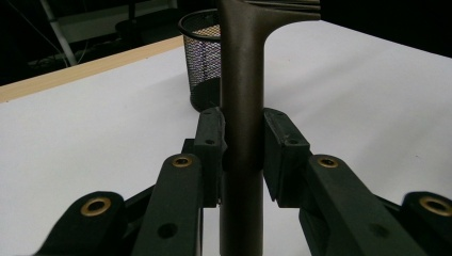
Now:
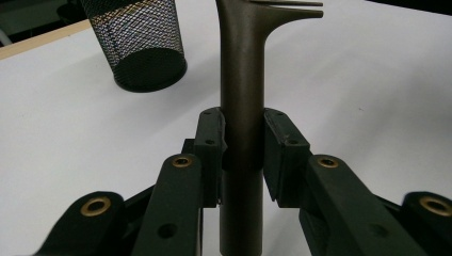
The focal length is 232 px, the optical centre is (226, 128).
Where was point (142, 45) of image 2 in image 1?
hidden
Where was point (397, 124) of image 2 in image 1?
out of view
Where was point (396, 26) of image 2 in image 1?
[449, 77]
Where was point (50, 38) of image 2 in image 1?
[129, 57]
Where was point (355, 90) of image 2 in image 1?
[410, 136]
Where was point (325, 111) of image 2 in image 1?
[382, 153]
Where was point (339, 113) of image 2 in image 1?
[396, 157]
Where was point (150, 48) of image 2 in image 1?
hidden
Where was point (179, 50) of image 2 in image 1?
hidden
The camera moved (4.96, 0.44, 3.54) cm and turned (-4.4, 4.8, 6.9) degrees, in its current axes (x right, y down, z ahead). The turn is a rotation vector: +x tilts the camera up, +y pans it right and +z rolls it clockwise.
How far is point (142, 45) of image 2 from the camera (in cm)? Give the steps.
In image 1: hidden, so can't triangulate
Depth ≈ 20.8 cm
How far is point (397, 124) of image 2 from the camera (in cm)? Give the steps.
In image 1: out of view, so can't triangulate
Depth ≈ 20.3 cm
